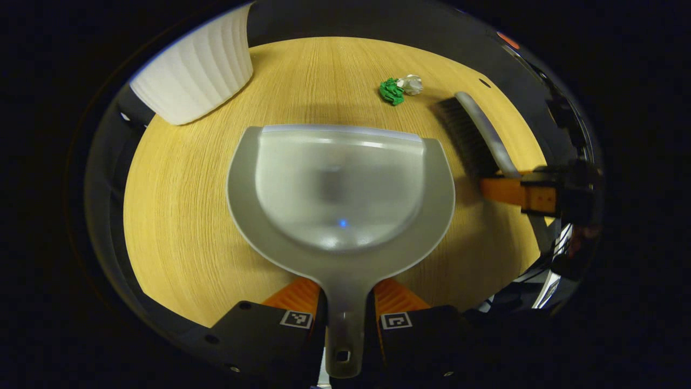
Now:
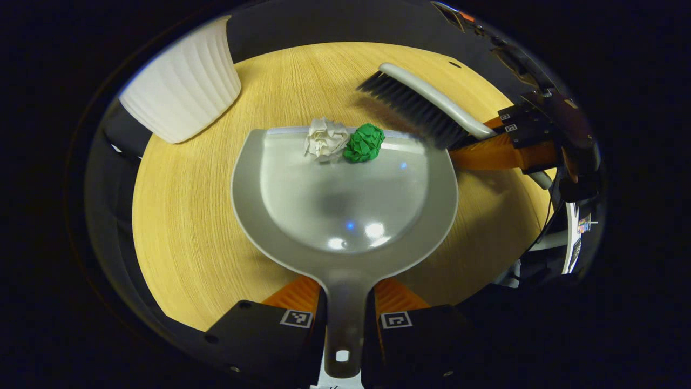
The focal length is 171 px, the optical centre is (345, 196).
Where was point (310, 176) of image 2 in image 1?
[302, 188]
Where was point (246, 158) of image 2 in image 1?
[239, 159]
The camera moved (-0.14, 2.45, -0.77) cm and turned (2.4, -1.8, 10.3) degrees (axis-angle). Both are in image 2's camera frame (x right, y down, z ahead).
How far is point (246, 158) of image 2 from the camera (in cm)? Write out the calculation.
In image 1: (239, 159)
Lens distortion: too large to triangulate
Depth ≈ 13.0 cm
